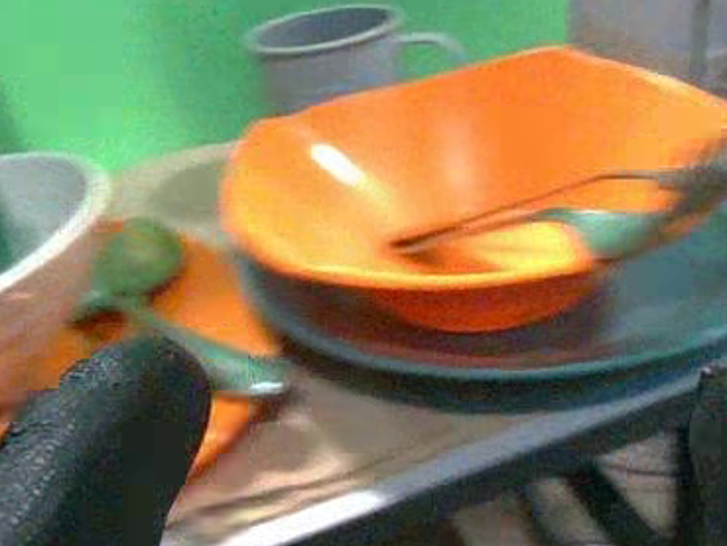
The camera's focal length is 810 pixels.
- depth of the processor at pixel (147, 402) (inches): not in the image
- green spoon in frame: yes
- 3D distance between the point at (365, 525) and the point at (237, 359) (inches): 2.8
